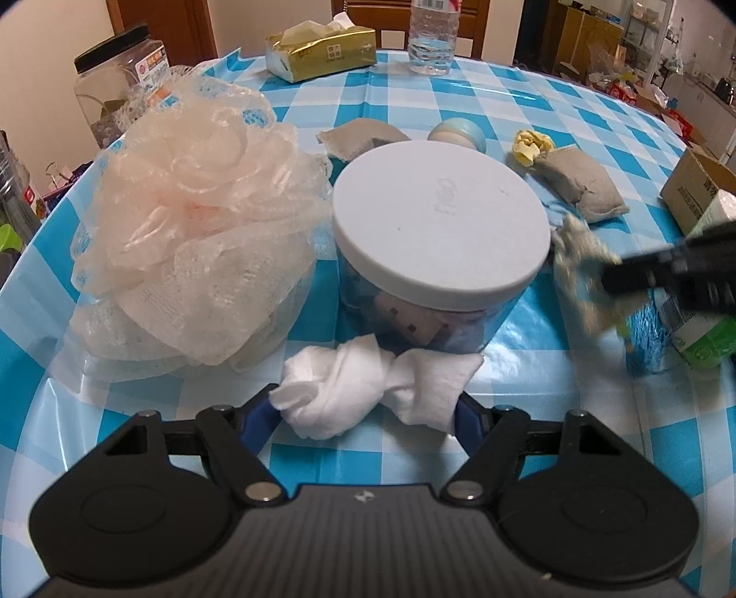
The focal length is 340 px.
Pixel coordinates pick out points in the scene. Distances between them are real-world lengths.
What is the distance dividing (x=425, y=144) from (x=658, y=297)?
0.699 ft

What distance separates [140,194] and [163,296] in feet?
0.139

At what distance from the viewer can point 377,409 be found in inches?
6.46

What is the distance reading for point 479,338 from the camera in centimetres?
14.5

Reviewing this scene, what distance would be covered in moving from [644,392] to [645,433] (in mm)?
28

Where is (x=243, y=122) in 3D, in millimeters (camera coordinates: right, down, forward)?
(-48, -75, 115)

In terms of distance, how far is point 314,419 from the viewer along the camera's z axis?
4.89 inches

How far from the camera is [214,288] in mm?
114

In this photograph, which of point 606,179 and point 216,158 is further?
point 606,179

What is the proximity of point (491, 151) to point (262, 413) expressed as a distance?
301 millimetres

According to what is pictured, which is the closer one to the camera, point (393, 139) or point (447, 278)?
point (447, 278)

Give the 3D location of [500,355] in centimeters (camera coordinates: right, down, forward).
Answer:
(7.6, 2.5, 18.0)

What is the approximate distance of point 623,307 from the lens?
152mm

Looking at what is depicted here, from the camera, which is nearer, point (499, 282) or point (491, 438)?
point (491, 438)

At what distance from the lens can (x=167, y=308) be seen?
108mm

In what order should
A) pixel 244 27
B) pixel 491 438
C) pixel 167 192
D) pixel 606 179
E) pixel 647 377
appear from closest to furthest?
pixel 491 438 < pixel 167 192 < pixel 647 377 < pixel 606 179 < pixel 244 27

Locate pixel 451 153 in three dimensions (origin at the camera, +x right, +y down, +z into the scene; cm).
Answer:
(4.6, -8.1, 16.2)

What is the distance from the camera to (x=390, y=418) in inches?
6.37

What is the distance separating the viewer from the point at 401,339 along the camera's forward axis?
0.146 meters

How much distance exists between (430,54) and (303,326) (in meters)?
0.422

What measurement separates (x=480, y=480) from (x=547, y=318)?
0.162 metres

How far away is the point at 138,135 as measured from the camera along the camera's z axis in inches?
4.37

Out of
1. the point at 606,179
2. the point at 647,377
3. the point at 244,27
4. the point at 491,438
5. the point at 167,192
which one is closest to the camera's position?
the point at 491,438
